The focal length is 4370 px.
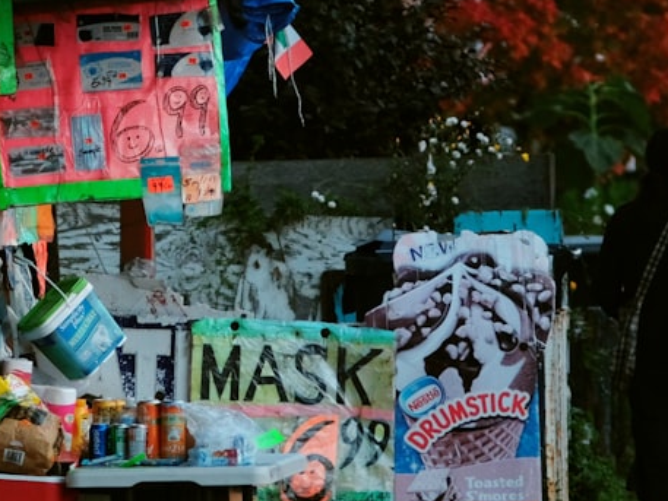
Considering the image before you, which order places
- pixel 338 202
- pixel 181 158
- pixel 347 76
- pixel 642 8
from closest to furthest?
pixel 181 158
pixel 338 202
pixel 347 76
pixel 642 8

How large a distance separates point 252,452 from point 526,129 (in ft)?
78.5

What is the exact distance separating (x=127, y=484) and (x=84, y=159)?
1.87 meters

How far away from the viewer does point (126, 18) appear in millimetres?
15799

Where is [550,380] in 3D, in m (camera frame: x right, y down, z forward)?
(0.91, 0.54, 18.28)

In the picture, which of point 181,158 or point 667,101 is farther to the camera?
point 667,101

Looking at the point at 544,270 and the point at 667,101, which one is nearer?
the point at 544,270

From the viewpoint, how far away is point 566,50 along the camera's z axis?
38.6 meters

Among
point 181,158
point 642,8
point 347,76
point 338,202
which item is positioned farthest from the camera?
point 642,8

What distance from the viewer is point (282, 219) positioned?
20901 mm

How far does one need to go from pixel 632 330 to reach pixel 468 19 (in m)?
17.4

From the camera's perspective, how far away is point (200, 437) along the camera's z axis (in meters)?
15.5

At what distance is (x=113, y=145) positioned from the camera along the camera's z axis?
15.7 meters

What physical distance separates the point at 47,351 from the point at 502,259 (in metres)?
2.48

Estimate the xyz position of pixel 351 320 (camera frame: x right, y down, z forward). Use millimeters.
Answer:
(79, 316, 19682)

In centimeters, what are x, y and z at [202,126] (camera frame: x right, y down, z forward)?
(-47, -45, 1571)

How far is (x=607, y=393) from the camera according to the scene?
921 inches

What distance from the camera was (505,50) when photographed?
127 feet

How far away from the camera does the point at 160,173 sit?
51.5ft

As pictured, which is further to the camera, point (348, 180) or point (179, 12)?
point (348, 180)

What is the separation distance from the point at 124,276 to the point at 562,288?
2.48 meters

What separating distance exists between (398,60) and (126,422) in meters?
12.4

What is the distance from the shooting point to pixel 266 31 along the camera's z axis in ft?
55.1
